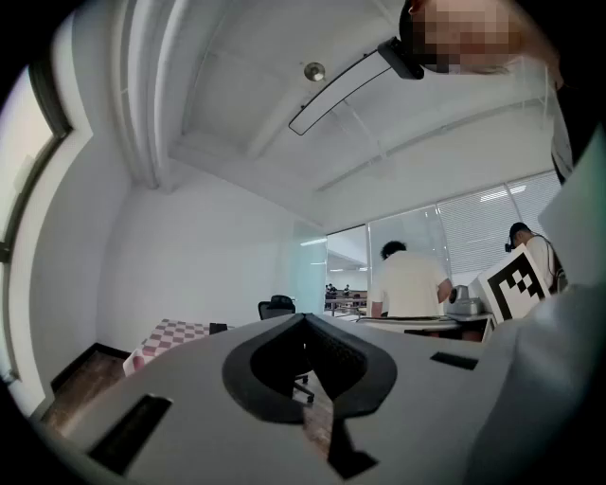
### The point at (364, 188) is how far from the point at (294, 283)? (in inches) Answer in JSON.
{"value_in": 86.0}

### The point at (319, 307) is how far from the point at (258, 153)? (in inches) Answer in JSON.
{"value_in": 118.6}

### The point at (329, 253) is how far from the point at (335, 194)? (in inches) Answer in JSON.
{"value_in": 55.7}

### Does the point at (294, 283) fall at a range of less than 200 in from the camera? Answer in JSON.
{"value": true}

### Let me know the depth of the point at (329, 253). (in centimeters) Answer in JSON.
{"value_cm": 351.0}

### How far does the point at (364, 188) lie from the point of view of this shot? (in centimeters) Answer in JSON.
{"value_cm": 252.2}

